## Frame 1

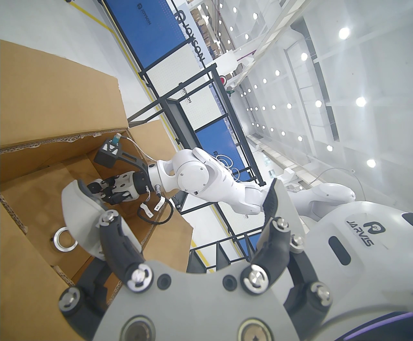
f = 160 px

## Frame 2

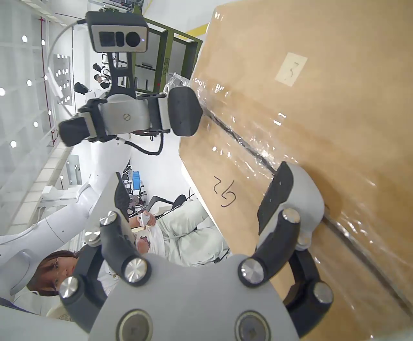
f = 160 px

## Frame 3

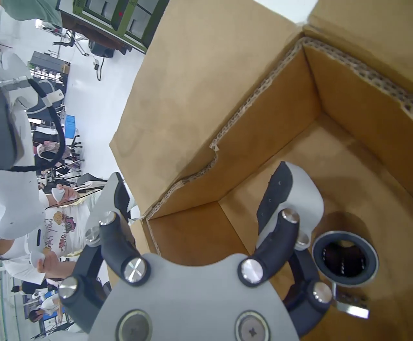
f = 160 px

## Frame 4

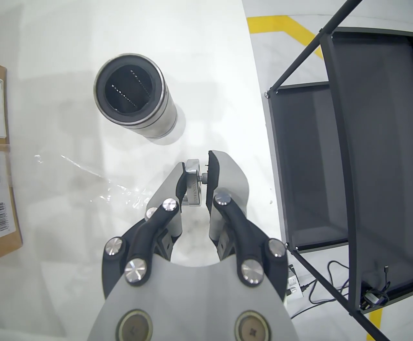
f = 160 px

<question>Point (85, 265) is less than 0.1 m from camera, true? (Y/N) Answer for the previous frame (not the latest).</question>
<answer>Y</answer>
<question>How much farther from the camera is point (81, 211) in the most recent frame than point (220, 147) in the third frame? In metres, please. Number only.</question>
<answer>0.05</answer>
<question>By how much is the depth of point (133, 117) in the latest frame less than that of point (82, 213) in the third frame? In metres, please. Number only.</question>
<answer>0.77</answer>
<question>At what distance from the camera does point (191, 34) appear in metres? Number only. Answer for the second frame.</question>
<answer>1.81</answer>
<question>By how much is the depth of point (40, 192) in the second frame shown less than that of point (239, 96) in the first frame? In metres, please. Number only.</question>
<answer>1.55</answer>
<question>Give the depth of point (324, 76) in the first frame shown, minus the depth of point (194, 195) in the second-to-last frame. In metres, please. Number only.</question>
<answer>3.72</answer>
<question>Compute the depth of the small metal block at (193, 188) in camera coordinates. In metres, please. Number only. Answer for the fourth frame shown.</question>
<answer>0.12</answer>
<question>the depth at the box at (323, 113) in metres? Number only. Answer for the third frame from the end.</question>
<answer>0.09</answer>
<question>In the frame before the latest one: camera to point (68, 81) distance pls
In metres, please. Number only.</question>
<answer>3.94</answer>
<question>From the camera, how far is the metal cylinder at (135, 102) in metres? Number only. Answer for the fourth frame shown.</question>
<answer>0.15</answer>
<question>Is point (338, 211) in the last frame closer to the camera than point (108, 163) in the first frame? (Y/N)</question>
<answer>N</answer>
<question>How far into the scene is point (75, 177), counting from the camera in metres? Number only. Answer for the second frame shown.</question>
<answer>5.73</answer>
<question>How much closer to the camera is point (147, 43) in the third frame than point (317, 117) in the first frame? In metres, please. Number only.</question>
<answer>3.32</answer>
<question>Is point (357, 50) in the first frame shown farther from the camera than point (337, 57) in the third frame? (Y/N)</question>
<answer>Y</answer>
